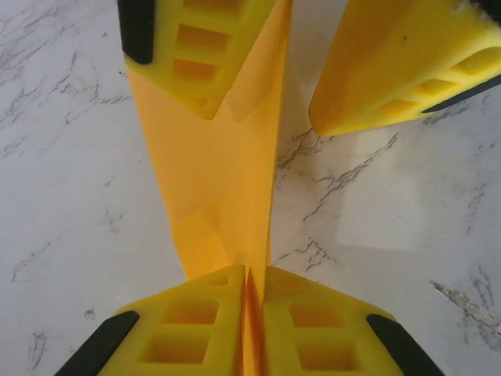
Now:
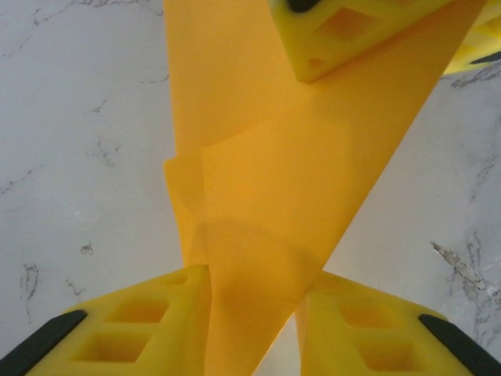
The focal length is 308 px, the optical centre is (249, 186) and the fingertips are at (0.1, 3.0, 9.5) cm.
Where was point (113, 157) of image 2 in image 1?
[118, 224]
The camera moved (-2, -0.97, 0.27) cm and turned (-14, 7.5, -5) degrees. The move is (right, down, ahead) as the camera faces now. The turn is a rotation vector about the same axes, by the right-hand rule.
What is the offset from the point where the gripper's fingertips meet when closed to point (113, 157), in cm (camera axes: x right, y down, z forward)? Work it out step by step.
Same point in image 1: (118, 224)
Lens distortion: small
With the camera's turn undone = (118, 224) rotated by (14, -7.5, 5) degrees = (67, 134)
Parallax in x = 67 - 113 = -46 px
Pixels from centre = 67 - 249 = -182 px
Depth = (focal length * move right - pixels from centre * move ahead) / parallax = (308 * (-2) - (-182) * 0.27) / (-46) = (-616 - (-49.14)) / (-46) = -566.86 / (-46) = 12.3 cm
Right of the camera = (x - centre x) * depth / focal length = (113 - 249) * 12.3 / 308 = -5.4 cm
Down from the camera = (y - centre y) * depth / focal length = (157 - 186) * 12.3 / 308 = -1.2 cm
Offset = (right, down, depth) - fingertips = (-5.4, -1.2, 12.3) - (0.1, 3.0, 9.5) = (-5.5, -4.2, 2.8) cm
Between the fingers? no
